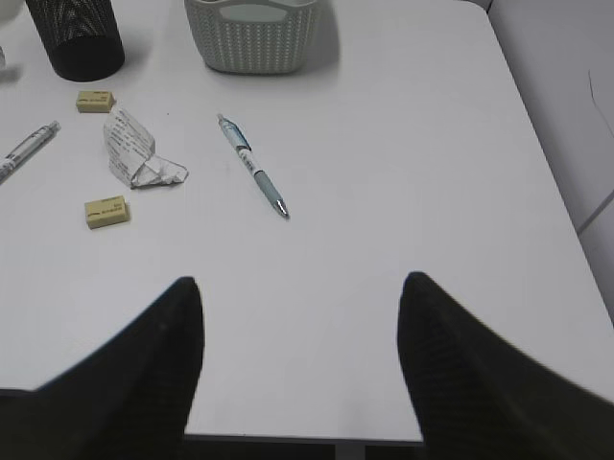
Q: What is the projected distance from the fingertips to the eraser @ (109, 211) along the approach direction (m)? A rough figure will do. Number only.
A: 0.27
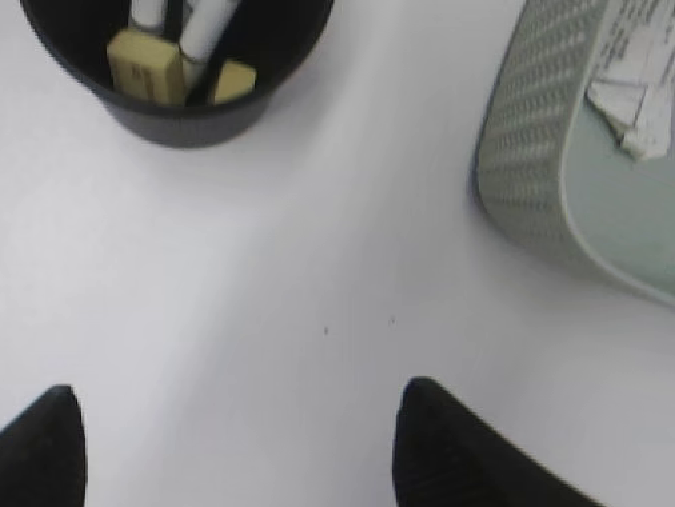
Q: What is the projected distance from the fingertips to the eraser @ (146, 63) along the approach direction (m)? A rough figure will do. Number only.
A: 0.11
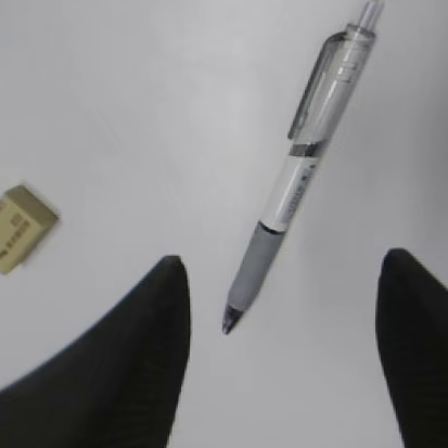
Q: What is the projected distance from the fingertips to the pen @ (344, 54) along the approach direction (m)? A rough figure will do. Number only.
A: 0.09
